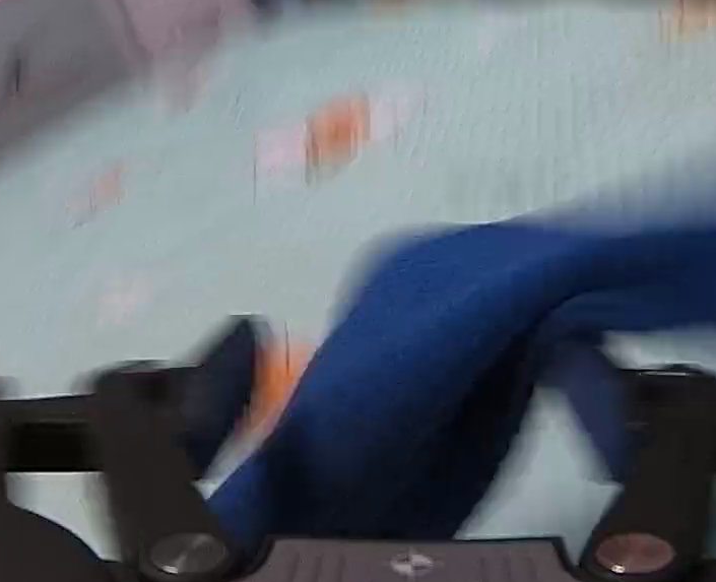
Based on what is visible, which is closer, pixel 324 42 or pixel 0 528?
pixel 0 528

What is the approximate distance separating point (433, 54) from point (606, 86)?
0.298 m

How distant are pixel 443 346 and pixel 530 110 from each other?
0.501 meters

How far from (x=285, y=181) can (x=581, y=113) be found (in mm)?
272

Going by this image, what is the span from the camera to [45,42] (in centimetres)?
200.1

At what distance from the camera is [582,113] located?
549mm

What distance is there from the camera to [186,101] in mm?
1115

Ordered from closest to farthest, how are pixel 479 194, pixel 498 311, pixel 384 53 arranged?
pixel 498 311, pixel 479 194, pixel 384 53

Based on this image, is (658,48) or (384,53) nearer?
(658,48)

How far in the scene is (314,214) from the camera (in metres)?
0.593

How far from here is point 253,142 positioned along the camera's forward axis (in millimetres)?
815

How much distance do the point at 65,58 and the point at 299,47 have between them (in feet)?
4.041

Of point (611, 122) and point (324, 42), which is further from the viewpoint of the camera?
point (324, 42)

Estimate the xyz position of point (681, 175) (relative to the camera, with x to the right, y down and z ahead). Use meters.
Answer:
(0.194, -0.065, 0.424)

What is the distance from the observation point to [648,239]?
15.5 centimetres

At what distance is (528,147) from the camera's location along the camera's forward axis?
539mm

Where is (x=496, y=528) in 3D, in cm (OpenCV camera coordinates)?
(5.1, 9.2, 27.9)

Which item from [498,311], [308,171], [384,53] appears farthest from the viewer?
[384,53]

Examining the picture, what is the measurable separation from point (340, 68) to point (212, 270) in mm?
443

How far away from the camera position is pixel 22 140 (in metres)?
2.059

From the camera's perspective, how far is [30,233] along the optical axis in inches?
33.79

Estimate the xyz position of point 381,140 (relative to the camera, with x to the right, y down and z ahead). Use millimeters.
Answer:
(21, -135, 676)

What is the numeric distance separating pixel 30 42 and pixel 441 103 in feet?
5.701
